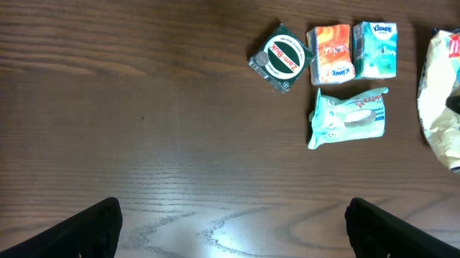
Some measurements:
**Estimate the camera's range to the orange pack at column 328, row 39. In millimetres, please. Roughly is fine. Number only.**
299

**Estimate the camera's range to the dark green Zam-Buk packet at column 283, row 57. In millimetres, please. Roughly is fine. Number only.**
297

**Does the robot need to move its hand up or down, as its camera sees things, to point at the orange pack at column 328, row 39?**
up

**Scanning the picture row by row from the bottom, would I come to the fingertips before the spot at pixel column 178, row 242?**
no

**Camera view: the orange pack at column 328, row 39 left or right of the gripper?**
right

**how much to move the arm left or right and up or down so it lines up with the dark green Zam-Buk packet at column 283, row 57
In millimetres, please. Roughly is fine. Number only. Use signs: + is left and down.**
(-66, -24)

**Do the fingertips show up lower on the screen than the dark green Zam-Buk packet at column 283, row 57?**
yes

